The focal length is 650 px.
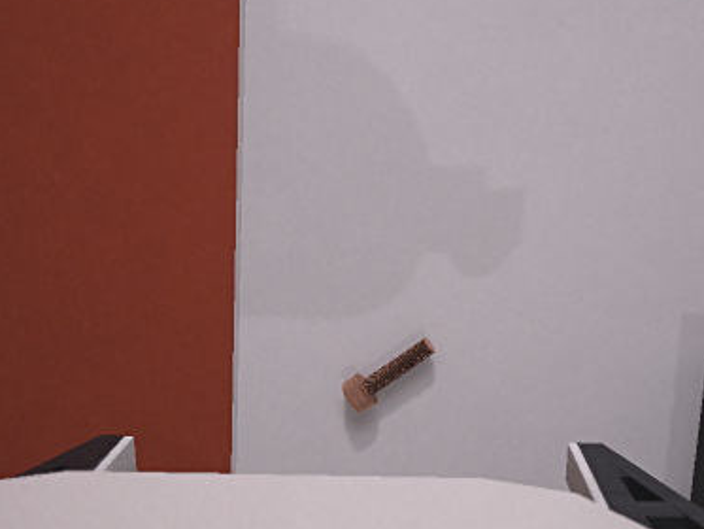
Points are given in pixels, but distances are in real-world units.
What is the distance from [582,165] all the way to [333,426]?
9.5cm

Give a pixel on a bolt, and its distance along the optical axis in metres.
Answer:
(384, 376), 0.167 metres

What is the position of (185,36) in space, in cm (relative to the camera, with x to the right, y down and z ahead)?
(-27.1, -37.4, 109.2)

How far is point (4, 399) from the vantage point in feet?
4.250

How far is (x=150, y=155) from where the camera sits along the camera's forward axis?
3.764 ft

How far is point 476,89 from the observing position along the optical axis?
0.154 meters

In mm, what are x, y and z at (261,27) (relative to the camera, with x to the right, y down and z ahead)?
(-21, -56, 157)

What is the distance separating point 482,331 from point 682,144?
0.220 ft

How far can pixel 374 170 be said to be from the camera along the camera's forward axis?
0.530 feet

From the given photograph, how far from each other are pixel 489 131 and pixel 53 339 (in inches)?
49.40

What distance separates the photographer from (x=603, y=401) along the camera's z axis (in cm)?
16.8

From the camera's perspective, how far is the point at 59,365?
4.147ft

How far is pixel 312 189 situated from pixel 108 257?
112.0 cm

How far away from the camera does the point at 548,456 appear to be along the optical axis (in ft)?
0.569

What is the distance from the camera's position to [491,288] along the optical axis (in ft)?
0.540
